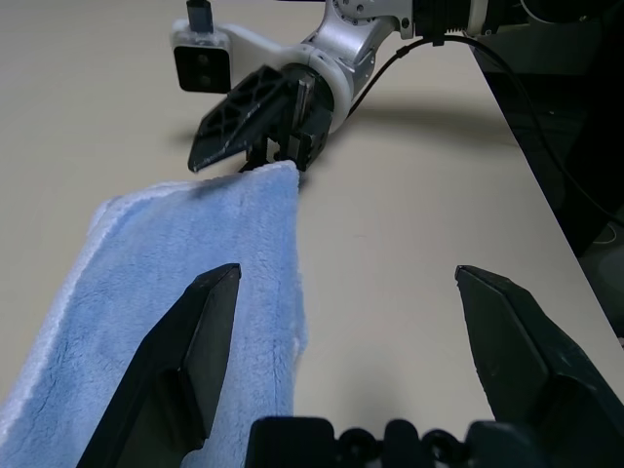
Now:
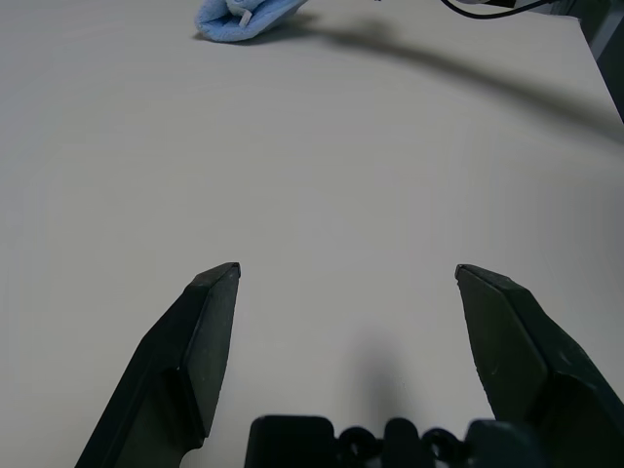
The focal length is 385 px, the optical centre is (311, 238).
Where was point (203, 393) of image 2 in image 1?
on the gripper
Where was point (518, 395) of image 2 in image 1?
on the gripper
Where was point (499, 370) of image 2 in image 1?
on the gripper
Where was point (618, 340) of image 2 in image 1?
hidden
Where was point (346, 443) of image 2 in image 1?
on the gripper
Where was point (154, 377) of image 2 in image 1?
on the gripper
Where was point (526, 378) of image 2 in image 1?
on the gripper
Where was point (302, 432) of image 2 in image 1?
on the gripper
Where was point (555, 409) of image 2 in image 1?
on the gripper
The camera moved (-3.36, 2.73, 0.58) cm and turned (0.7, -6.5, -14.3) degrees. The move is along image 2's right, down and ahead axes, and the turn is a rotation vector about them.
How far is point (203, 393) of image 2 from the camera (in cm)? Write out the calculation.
In image 1: it moves with the camera, so can't triangulate
Estimated depth ≈ 8.4 cm
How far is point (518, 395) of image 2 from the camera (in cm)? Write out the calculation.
In image 1: it moves with the camera, so can't triangulate
Estimated depth ≈ 8.0 cm
